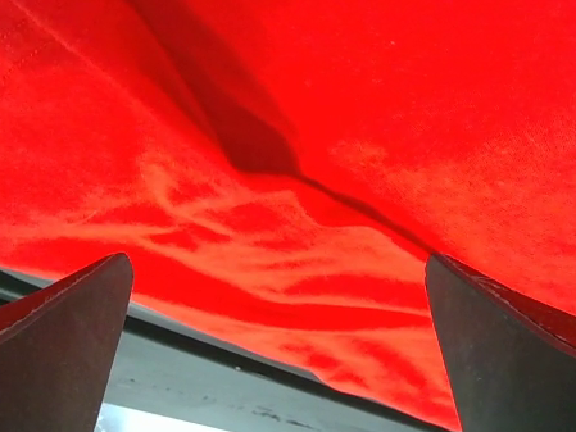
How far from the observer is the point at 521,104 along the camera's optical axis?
139 mm

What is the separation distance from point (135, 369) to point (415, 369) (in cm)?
18.3

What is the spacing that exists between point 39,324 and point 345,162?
0.326ft

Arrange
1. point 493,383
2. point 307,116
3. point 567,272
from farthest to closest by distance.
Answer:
point 567,272 → point 307,116 → point 493,383

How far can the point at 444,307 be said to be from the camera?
0.135m

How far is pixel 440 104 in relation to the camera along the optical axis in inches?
5.46

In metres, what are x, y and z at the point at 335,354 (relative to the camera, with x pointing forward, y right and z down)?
(0.288, 0.027, 0.079)

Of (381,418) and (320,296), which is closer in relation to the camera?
(320,296)

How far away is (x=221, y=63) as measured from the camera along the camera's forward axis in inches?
5.18

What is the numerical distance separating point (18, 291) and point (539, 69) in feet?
0.832

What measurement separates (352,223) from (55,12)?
0.116 metres

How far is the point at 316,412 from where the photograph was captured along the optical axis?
423 millimetres

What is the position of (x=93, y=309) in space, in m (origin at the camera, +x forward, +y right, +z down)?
(0.121, -0.047, 0.023)

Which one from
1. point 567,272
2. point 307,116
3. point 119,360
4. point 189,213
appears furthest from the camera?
point 119,360

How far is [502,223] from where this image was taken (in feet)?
0.628

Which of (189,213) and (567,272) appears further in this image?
(567,272)

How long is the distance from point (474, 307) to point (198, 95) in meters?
0.090

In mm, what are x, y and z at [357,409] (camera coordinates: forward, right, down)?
(418, 57, 160)

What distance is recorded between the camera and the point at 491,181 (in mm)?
169

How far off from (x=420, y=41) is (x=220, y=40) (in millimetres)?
49

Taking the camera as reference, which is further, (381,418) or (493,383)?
(381,418)

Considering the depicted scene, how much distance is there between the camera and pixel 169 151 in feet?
0.497

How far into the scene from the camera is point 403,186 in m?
0.171
